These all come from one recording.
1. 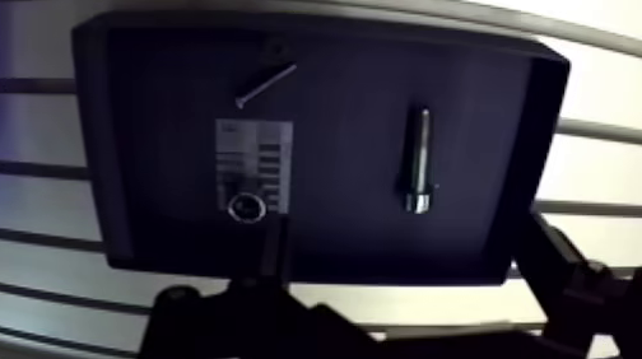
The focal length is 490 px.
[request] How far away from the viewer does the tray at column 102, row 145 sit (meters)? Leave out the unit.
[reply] 0.200
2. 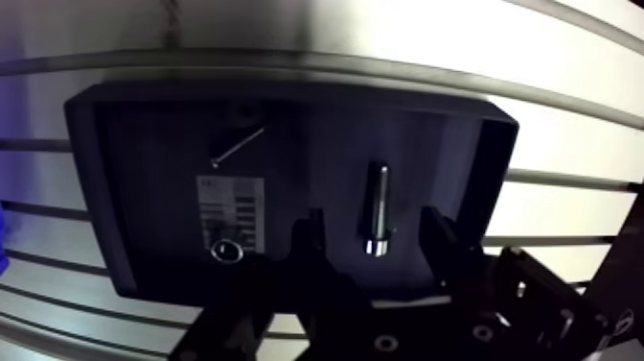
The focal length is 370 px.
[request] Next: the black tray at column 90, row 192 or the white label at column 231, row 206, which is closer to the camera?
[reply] black tray
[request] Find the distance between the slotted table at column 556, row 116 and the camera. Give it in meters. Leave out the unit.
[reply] 0.176
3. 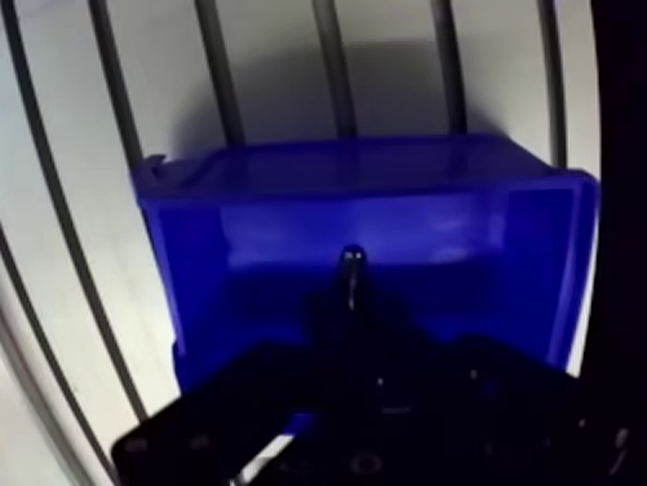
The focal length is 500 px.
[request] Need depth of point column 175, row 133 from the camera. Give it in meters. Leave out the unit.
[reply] 0.216
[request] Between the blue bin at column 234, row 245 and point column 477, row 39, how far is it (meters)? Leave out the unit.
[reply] 0.148
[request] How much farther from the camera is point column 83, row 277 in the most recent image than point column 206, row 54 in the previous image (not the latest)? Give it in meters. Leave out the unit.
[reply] 0.086
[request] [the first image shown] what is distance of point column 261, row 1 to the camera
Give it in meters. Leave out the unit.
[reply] 0.202
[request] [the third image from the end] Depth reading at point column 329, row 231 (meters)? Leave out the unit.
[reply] 0.254
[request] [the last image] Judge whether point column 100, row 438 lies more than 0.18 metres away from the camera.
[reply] Yep
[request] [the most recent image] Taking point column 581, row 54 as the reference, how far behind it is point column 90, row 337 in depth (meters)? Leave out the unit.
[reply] 0.068
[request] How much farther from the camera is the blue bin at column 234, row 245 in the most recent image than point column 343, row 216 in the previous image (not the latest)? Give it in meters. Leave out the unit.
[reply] 0.035
